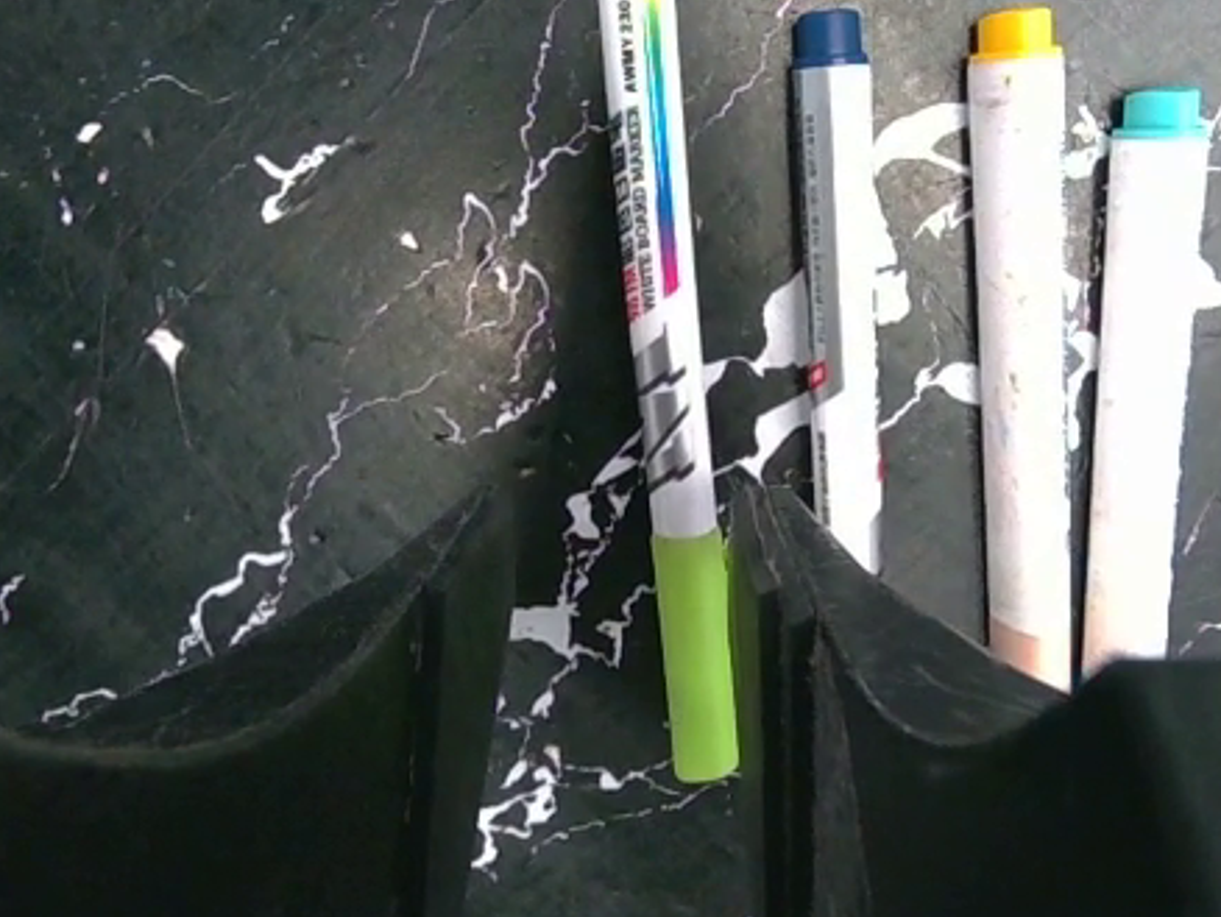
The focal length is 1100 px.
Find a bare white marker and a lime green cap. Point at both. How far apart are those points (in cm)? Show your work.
Bare white marker: pixel (1158, 146), depth ≈ 15.1 cm
Lime green cap: pixel (687, 564), depth ≈ 16.7 cm
Offset in the image plane ≈ 8.9 cm
Depth offset = 16.7 − 15.1 = 1.6 cm
Straight-line distance = √(offset in the image plane² + depth offset²) = √(8.9² + 1.6²) = 9.0 cm
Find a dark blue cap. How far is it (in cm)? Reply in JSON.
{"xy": [829, 34], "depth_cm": 15.0}
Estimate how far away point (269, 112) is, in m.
0.163
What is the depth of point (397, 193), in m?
0.165
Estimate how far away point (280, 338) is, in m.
0.171
